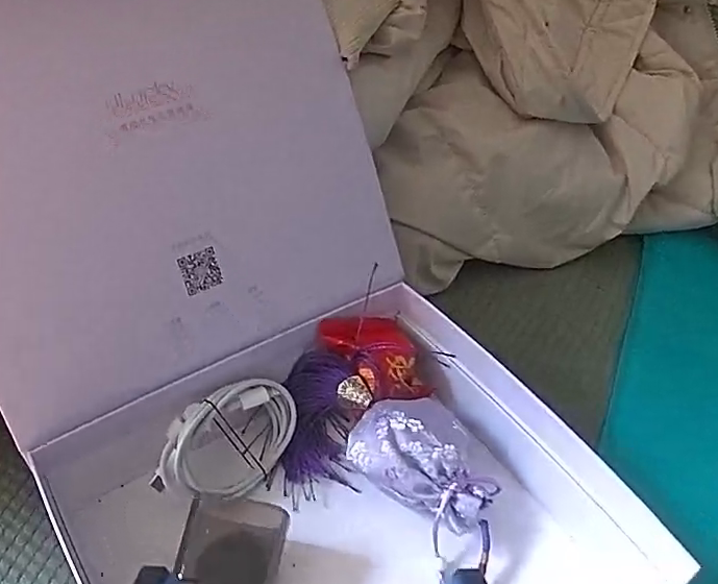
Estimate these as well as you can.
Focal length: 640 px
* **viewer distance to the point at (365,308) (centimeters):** 42.4
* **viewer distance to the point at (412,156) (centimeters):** 49.5
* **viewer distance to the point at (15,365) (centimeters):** 30.8
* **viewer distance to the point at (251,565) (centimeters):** 31.9
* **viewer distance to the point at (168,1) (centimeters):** 33.9
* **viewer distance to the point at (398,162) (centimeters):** 49.3
